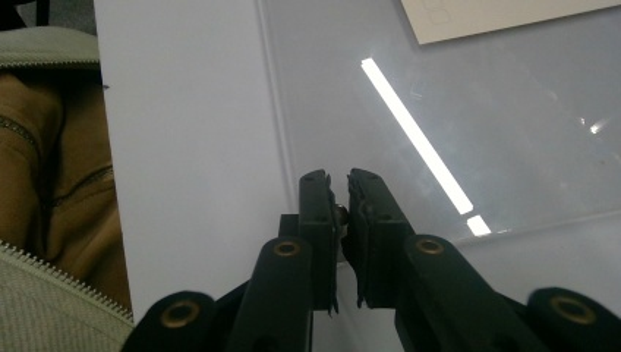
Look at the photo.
**Question:** Measure the straight-line distance from the surface at (271, 197) to the sheet at (514, 132). Measure in mm.
**Answer:** 100 millimetres

**Question:** Is the surface at (486, 222) nearer to the camera than the surface at (363, 96), or the other way round?
**Answer:** the surface at (486, 222)

**Question:** Which is farther out, the sheet at (514, 132) or the surface at (242, 49)?
**Answer:** the surface at (242, 49)

**Question:** What's the distance from my viewpoint to the surface at (271, 197)? Measure in mm.
**Answer:** 124 millimetres

